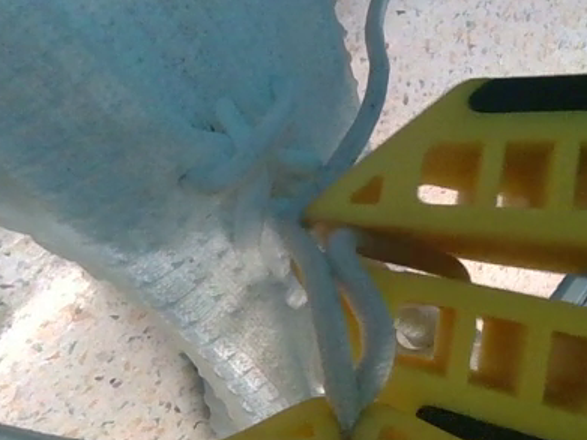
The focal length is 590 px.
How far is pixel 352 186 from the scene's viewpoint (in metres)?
0.101

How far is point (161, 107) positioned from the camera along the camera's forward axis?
0.335ft

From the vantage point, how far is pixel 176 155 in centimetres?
10.1

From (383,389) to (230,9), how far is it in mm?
78

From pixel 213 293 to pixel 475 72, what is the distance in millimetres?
163

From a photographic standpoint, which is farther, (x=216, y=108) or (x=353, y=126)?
(x=353, y=126)

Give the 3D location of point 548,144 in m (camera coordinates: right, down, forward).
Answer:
(0.039, -0.012, 0.087)

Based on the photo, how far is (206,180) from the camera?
4.03 inches

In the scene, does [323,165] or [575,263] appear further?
[323,165]

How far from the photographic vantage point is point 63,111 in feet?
0.307

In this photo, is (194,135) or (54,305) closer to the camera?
(194,135)

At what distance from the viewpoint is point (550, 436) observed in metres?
0.078

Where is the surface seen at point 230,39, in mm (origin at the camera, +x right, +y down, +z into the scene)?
(-12, -36, 117)

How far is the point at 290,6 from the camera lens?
123 mm

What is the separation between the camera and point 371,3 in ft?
0.587

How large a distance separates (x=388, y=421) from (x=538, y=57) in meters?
0.230

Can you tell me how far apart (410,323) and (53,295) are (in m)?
0.089

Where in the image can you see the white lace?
(335, 328)
